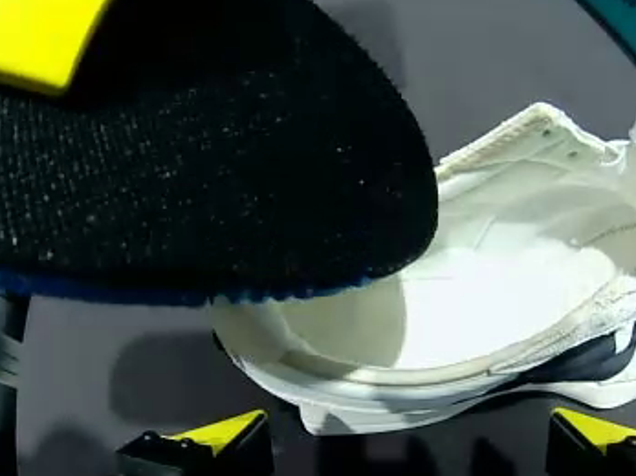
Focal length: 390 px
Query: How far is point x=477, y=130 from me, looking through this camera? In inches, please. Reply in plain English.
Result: From the lens, point x=477, y=130 is about 10.3 inches away.
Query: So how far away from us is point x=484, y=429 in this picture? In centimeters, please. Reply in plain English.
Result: The depth of point x=484, y=429 is 16.2 centimeters.
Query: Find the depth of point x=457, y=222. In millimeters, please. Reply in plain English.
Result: Seen from the camera, point x=457, y=222 lies at a depth of 153 millimeters.
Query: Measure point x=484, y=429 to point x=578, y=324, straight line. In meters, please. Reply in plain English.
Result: The direct distance between point x=484, y=429 and point x=578, y=324 works out to 0.109 meters.
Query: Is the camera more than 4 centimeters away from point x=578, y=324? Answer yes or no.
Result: yes
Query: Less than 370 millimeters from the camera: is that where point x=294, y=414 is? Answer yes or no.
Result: yes
